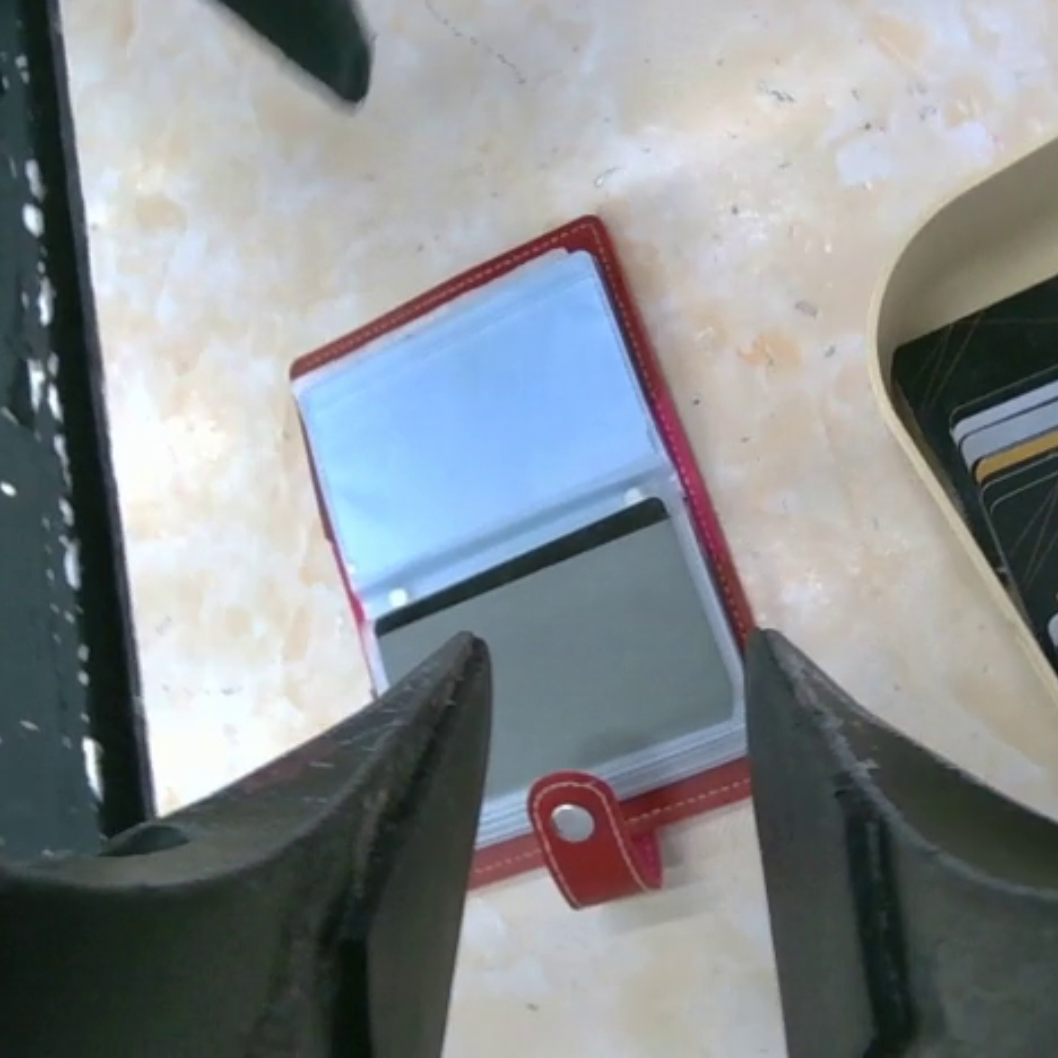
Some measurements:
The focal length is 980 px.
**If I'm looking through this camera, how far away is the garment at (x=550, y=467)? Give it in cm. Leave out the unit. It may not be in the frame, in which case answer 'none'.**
none

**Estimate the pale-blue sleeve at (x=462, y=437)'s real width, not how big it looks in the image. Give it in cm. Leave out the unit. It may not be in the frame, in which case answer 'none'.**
6.0

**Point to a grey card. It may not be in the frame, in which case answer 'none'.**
(x=566, y=638)

